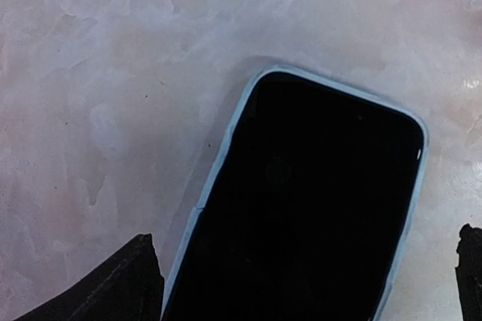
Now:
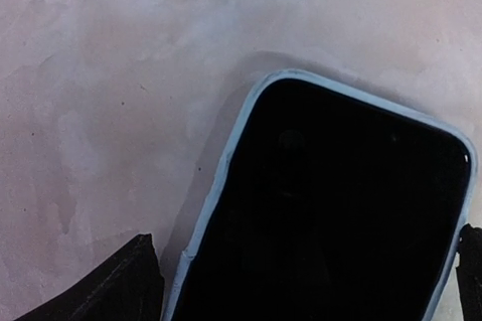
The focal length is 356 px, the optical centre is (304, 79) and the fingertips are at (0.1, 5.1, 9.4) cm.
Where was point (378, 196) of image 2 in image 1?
[349, 160]
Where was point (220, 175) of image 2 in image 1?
[225, 143]
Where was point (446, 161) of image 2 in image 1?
[402, 135]
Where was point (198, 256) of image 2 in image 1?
[206, 207]
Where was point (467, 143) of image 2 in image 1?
[419, 120]
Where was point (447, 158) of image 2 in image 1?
[403, 132]
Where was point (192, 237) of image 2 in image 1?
[201, 194]
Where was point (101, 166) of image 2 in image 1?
[126, 146]
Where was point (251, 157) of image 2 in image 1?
[249, 129]
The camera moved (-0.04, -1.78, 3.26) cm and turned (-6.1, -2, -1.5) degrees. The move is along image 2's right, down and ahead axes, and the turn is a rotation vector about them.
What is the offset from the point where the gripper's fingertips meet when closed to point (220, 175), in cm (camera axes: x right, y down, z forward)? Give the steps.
Match in image 1: (225, 143)
Lens distortion: small
Corrected for the turn = (225, 143) rotated by (6.1, 2, 1.5) degrees = (238, 102)
Disparity in y = 102 − 175 = -73 px
Pixels from centre = 102 − 79 = 23 px
Depth = (focal length × move down − pixels from centre × move ahead) ÷ disparity = (356 × (-1.78) − 23 × 3.26) ÷ (-73) = (-633.68 − 74.98) ÷ (-73) = -708.66 ÷ (-73) = 9.7 cm
Right of the camera = (x − centre x) × depth ÷ focal length = (220 − 304) × 9.7 ÷ 356 = -2.3 cm
Down from the camera = (y − centre y) × depth ÷ focal length = (175 − 79) × 9.7 ÷ 356 = 2.6 cm
From the fingertips = (right, down, depth) − fingertips = (-2.3, 2.6, 9.7) − (0.1, 5.1, 9.4) = (-2.4, -2.5, 0.3) cm
Is that point where the fingertips would close? no
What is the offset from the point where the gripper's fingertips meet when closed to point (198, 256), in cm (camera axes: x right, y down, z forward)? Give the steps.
Match in image 1: (206, 207)
Lens distortion: too large to triangulate
Estimated depth ≈ 8.8 cm
Right of the camera ≈ -3.0 cm
Down from the camera ≈ 4.9 cm
From the fingertips = (right, down, depth) − fingertips = (-3.0, 4.9, 8.8) − (0.1, 5.1, 9.4) = (-3.1, -0.2, -0.6) cm
Is that point where the fingertips would close? maybe
